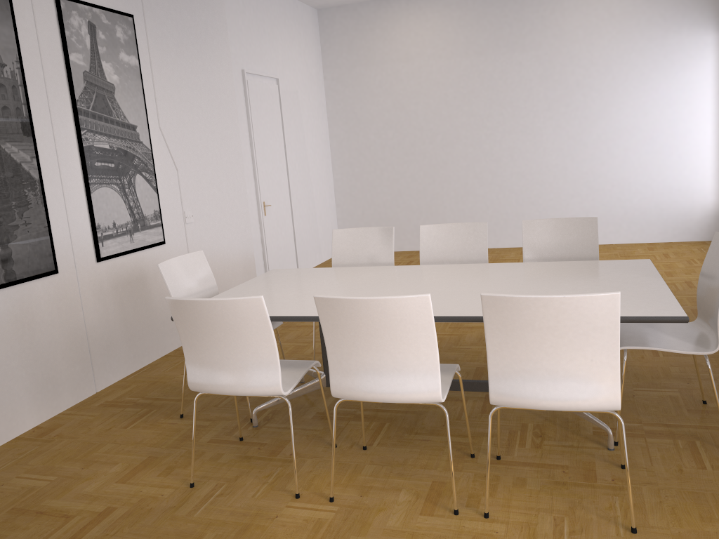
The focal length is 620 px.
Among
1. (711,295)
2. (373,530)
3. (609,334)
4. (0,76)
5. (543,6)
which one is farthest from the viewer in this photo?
(543,6)

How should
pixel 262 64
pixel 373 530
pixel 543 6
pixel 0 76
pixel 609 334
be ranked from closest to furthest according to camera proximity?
pixel 609 334
pixel 373 530
pixel 0 76
pixel 262 64
pixel 543 6

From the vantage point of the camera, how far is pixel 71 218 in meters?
4.13

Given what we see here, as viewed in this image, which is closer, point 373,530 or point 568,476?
point 373,530

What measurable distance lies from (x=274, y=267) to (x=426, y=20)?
3.96 meters

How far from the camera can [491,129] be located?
27.4 ft

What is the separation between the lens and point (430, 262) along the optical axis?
14.3 ft

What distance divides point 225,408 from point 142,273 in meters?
1.51

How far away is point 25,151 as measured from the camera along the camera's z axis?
3769 millimetres

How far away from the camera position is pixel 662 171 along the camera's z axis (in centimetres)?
780

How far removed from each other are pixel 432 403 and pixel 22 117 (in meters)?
2.99

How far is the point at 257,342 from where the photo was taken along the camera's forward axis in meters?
2.67

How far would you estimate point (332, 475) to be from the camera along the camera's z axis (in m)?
2.68

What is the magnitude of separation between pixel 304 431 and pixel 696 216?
254 inches

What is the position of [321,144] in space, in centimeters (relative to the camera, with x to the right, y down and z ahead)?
(-53, -159, 881)

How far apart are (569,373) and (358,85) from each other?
7.17 metres

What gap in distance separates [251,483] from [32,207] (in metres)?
2.22

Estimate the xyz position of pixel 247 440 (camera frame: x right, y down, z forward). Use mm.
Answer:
(-603, 990, 3350)

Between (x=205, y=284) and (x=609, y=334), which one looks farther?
(x=205, y=284)

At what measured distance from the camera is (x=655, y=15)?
751cm

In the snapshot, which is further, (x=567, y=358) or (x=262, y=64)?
(x=262, y=64)

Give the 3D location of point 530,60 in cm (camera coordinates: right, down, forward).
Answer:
(221, -253, 805)

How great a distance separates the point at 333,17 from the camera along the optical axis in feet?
28.7
